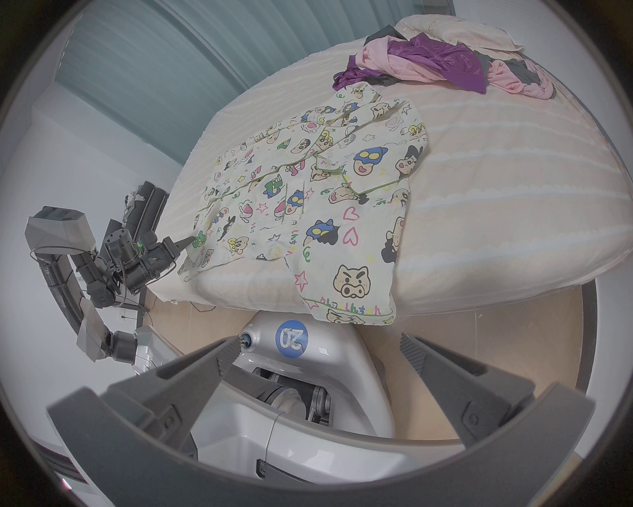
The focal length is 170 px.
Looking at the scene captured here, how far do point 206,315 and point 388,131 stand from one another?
1276mm

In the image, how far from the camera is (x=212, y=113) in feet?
4.253

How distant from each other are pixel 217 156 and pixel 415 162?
72.4 centimetres

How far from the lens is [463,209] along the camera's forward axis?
17.1 cm

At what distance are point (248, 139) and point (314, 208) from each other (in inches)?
16.00

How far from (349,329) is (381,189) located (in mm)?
319

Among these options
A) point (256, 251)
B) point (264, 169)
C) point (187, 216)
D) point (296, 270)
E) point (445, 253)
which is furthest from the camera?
point (187, 216)

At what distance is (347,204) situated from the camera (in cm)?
22.7

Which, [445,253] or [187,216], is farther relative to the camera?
[187,216]

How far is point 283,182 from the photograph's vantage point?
32.3 cm

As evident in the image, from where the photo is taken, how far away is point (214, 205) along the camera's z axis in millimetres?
419

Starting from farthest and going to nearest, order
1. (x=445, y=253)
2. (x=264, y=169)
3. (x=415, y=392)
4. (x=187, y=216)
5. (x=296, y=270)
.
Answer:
(x=187, y=216) → (x=415, y=392) → (x=264, y=169) → (x=296, y=270) → (x=445, y=253)

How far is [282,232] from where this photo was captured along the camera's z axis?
0.908 feet

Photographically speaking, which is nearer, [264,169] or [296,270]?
[296,270]

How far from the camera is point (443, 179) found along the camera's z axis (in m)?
0.193

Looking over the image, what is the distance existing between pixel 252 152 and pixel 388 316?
0.521 metres

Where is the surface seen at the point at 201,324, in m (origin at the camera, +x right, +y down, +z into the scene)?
(-0.762, 0.477, 0.960)

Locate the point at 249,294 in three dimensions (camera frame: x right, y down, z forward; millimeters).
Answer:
(-127, 78, 308)

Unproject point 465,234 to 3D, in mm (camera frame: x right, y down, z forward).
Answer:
(180, -23, 165)

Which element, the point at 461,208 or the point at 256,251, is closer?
the point at 461,208

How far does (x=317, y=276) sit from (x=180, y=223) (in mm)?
627

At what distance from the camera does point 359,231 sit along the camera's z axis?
20.5 centimetres

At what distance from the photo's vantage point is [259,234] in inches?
11.88
